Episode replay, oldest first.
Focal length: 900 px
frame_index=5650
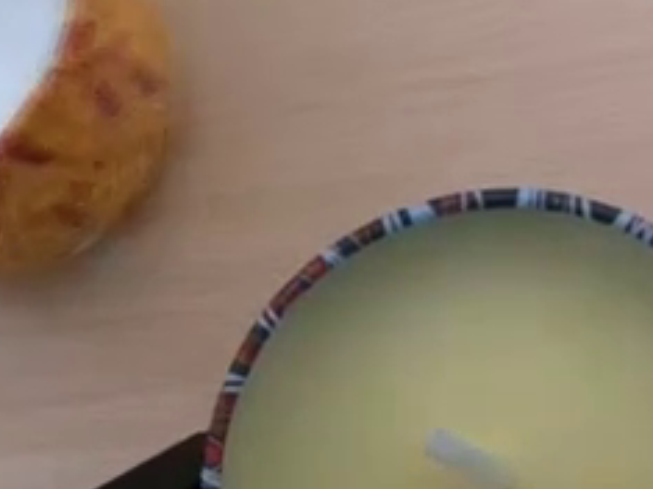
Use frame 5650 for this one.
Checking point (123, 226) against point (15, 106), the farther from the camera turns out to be point (123, 226).
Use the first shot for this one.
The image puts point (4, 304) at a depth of fifteen centimetres.
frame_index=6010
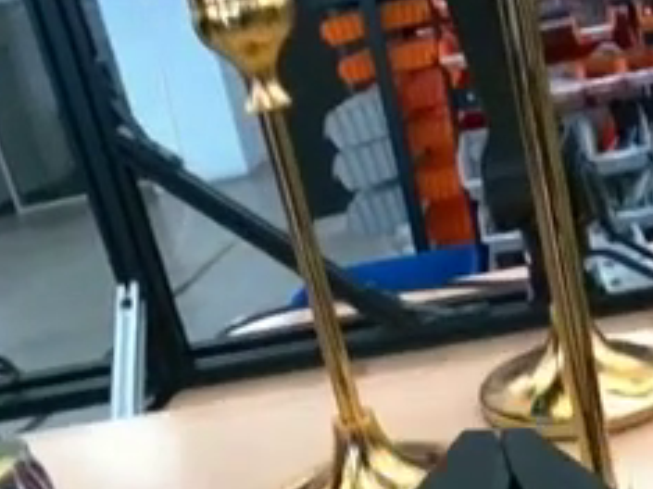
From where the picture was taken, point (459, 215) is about two hundred eighty-four centimetres away.
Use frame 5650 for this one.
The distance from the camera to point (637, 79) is thirteen centimetres.
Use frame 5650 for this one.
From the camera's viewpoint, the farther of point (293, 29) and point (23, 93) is point (293, 29).
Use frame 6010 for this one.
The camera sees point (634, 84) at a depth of two hundred twenty-four centimetres.
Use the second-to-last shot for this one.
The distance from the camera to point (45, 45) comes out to twelve centimetres.
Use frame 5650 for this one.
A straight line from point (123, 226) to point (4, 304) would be two centimetres long.
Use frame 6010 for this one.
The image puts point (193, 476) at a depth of thirty centimetres.
